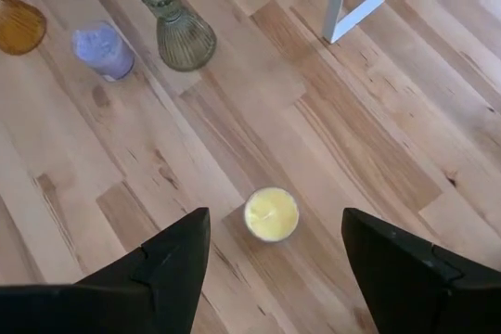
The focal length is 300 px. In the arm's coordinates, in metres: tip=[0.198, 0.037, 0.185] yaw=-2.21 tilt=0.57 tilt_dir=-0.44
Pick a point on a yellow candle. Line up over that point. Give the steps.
Yellow candle: at (271, 212)
Where the gripper would land: (289, 225)
Offset right in the picture ≈ -0.016 m
Offset up in the picture ≈ 0.012 m
Picture right, in the arm's axes = (cos(yaw), sin(yaw)) = (cos(-2.21), sin(-2.21)) = (-0.597, -0.803)
Picture up, in the arm's axes = (-sin(yaw), cos(yaw)) = (0.803, -0.597)
Move = offset right × picture right + offset up × picture up = -0.016 × (-0.597, -0.803) + 0.012 × (0.803, -0.597) = (0.019, 0.006) m
Goal = tip + move = (0.198, 0.037) + (0.019, 0.006) = (0.217, 0.043) m
Length of the move = √(0.019² + 0.006²) = 0.01992 m
Lined up to begin with (within 0.02 m)? 0.01992 < 0.02, so yes
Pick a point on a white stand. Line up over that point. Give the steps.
White stand: at (347, 22)
Where the gripper would land: (289, 225)
Offset right in the picture ≈ 0.070 m
Offset up in the picture ≈ 0.230 m
Picture right, in the arm's axes = (cos(yaw), sin(yaw)) = (cos(-2.21), sin(-2.21)) = (-0.597, -0.803)
Picture up, in the arm's axes = (-sin(yaw), cos(yaw)) = (0.803, -0.597)
Move = offset right × picture right + offset up × picture up = 0.070 × (-0.597, -0.803) + 0.230 × (0.803, -0.597) = (0.143, -0.194) m
Goal = tip + move = (0.198, 0.037) + (0.143, -0.194) = (0.341, -0.157) m
Length of the move = √(0.143² + (-0.194)²) = 0.241 m
Lined up to begin with (within 0.02 m)? 0.241 ≥ 0.02, so no
